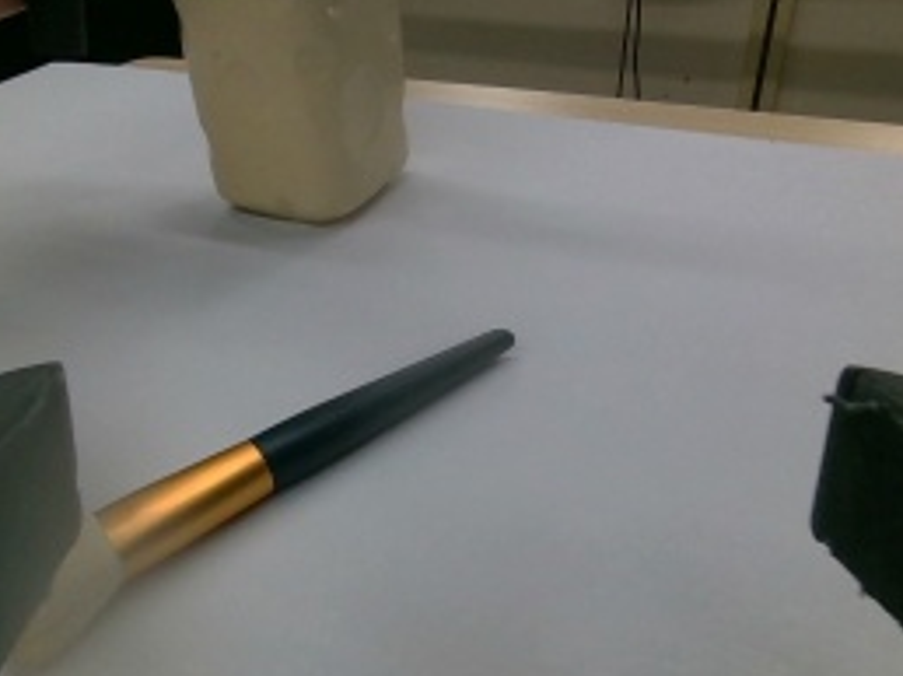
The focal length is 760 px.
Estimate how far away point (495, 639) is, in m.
0.179
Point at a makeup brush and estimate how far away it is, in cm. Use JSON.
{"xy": [176, 509], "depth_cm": 20.5}
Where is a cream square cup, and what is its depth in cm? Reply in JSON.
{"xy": [295, 57], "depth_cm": 31.2}
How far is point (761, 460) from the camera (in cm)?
21.5
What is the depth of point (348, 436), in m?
0.230
